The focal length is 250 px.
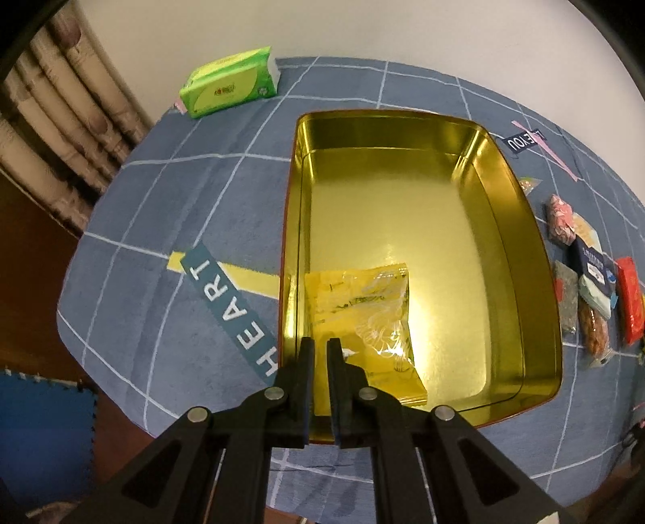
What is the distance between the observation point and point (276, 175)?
21.6 centimetres

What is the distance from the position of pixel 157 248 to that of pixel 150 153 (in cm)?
19.4

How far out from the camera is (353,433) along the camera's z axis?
2.54 inches

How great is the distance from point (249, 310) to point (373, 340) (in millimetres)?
92

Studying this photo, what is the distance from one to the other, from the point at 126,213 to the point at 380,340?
31.5 cm

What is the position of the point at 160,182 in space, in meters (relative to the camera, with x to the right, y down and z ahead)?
(-0.192, -0.117, 0.241)

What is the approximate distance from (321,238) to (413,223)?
0.248ft

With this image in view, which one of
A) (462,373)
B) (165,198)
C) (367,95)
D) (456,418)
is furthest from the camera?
(367,95)

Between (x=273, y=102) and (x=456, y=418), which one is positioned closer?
(x=456, y=418)

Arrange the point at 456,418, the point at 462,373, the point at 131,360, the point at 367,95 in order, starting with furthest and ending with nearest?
the point at 367,95 > the point at 131,360 > the point at 462,373 > the point at 456,418

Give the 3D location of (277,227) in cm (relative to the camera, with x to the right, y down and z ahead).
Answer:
(-3.3, -4.1, 19.7)

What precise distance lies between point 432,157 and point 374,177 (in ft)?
0.23

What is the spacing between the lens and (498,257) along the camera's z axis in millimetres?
167

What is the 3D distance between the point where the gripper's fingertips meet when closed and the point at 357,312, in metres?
0.04

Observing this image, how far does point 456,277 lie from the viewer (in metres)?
0.17

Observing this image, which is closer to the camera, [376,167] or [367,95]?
[376,167]

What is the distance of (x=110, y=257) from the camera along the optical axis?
0.21 metres

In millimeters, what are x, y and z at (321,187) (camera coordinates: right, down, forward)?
(3, -79, 203)

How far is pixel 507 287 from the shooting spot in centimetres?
15.8

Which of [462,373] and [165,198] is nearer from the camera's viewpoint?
[462,373]

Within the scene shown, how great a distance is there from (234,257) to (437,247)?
0.532 feet

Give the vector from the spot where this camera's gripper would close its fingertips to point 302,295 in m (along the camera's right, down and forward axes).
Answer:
(-0.010, -0.024, 0.031)

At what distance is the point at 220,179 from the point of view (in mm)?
223

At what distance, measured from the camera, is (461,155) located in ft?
0.66

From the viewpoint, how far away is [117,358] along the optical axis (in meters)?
0.17

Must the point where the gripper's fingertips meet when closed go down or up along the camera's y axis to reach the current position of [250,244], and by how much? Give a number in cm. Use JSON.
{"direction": "up", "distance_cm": 6.3}

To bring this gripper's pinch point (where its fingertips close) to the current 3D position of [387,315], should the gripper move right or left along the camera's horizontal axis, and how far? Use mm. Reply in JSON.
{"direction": "right", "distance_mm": 43}
